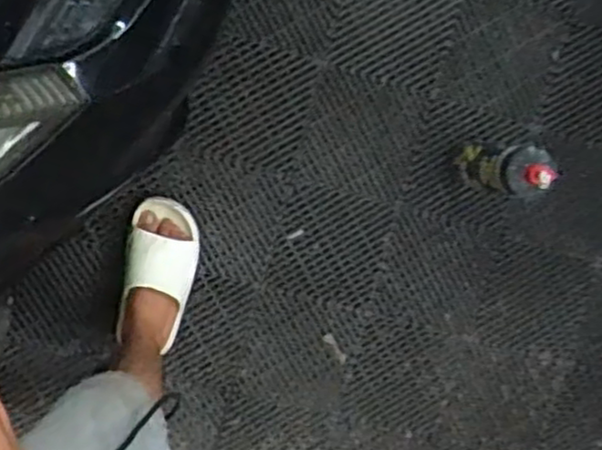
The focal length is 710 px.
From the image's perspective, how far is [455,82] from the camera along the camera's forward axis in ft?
3.914

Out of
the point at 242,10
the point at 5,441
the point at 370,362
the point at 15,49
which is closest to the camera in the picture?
the point at 5,441

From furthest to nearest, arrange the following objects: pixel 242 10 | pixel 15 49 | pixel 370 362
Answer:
1. pixel 370 362
2. pixel 242 10
3. pixel 15 49

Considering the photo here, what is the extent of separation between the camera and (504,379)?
1.249 meters

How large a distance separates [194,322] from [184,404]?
5.91 inches

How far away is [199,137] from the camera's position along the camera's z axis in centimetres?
115.8

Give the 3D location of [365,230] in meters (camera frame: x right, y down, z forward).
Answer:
(0.109, 0.009, 1.206)

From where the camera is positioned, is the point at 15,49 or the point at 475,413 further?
the point at 475,413

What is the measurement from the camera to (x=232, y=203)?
1188mm

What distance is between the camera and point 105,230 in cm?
116.5

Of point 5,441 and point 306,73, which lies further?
point 306,73

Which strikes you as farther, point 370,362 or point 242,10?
point 370,362

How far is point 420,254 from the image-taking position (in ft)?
4.011

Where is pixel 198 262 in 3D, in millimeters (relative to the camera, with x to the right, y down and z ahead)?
(-170, 63, 1173)

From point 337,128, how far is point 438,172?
0.604 feet

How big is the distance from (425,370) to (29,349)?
68.1cm

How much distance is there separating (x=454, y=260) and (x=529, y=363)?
223 millimetres

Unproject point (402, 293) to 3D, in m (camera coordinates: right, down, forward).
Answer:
(0.175, 0.119, 1.230)

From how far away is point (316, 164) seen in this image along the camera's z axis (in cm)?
118.6

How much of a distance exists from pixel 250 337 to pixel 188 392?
0.144 meters

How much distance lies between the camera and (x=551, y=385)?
4.071ft

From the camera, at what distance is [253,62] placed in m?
1.149

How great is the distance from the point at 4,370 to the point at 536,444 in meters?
0.929
